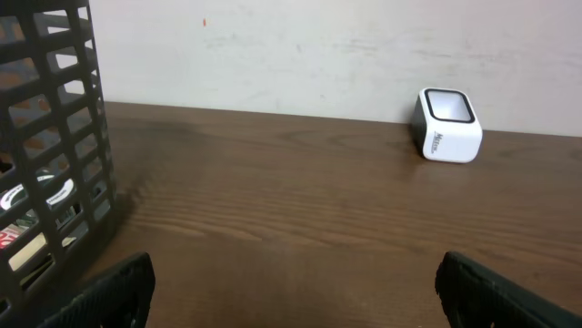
### distance from camera to the pale wall at pixel 300,46? I need it in meters. A rough figure will do. Leave out the unit.
0.54

### Which would the camera see as farther away: point 486,257 or point 221,132?
point 221,132

### distance from camera to point 245,55? I need it in meters. A rough figure will do. Leave out the unit.
0.56

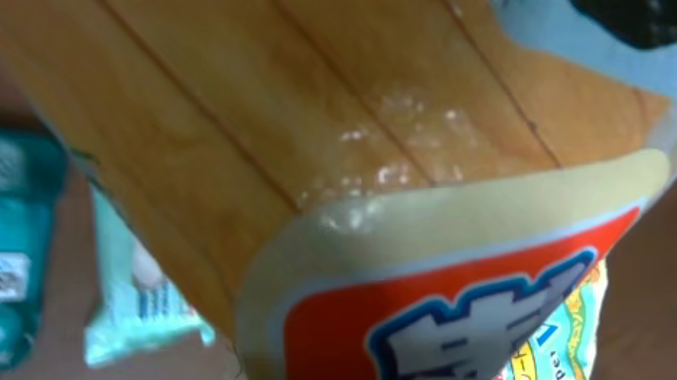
### distance from camera to point 120,328? I need it in meters. A rough figure will do. Leave out the unit.
0.31

### Which would the camera see as farther away: point 77,341 or point 339,377?
point 77,341

### distance from camera to point 530,153? I need it in meters. A rough figure will do. Leave out the unit.
0.06

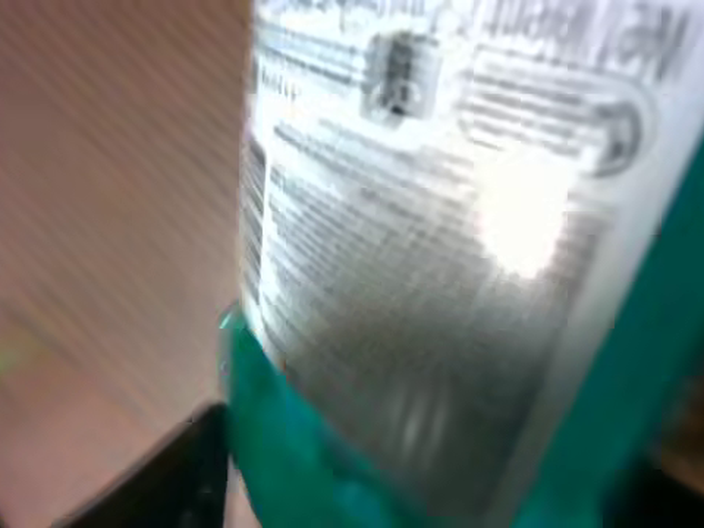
### distance from camera to point 209,75? I need it in meters. A rough figure will do. Leave out the unit.
0.10

### Which would the camera see as farther away: point 110,420 or point 135,91?
point 110,420

### distance from camera to point 203,62? I need it in meters. A rough figure will do. Leave out the unit.
0.10

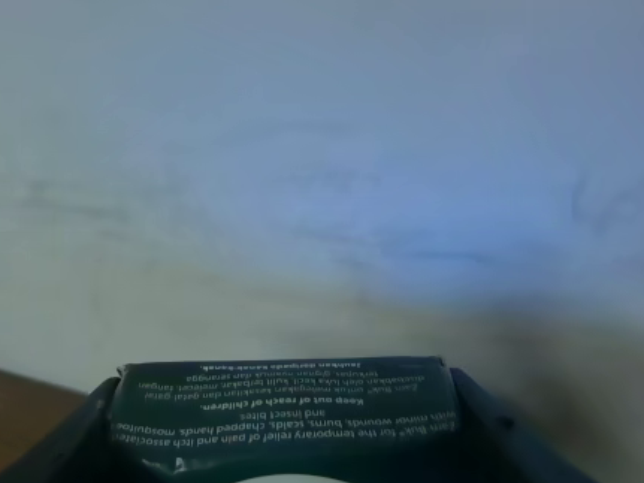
### distance from camera to point 196,458? I need it in meters. A rough figure will do. Leave out the unit.
0.07

### Which would the camera see as farther away: point 496,432 or point 638,410?
point 638,410

### distance from camera to point 227,437? I need it in meters. A rough figure will do. Leave out the unit.
0.07

